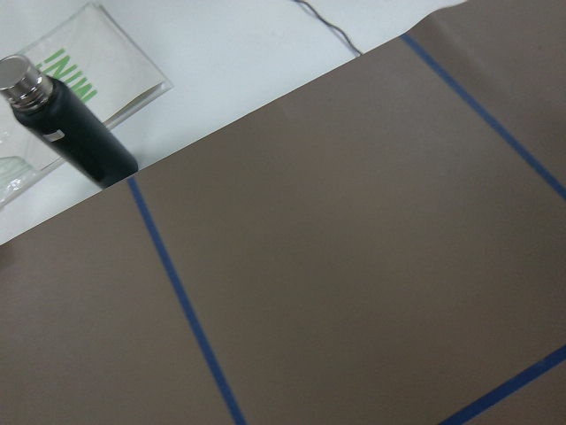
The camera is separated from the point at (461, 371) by 14.7 inches.
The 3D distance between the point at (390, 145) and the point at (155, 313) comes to 12.6 inches.
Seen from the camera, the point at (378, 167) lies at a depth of 18.3 inches.
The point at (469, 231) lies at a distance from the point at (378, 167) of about 4.6 inches.
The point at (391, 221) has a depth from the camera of 17.3 inches.
